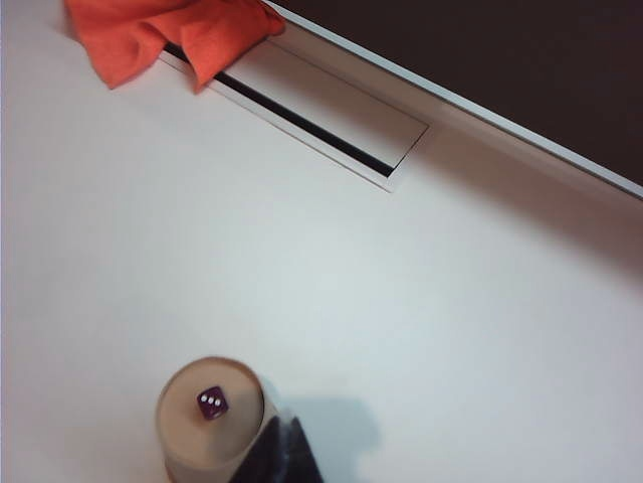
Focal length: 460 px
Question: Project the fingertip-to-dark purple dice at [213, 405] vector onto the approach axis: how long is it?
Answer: 8.3 centimeters

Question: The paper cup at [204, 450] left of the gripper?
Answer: yes

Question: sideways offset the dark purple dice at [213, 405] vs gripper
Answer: left by 4.7 centimeters

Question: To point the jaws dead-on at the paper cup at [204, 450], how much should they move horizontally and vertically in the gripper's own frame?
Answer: left by 5.0 centimeters / down by 11.6 centimeters

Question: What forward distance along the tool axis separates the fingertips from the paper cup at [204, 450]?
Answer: 6.9 centimeters

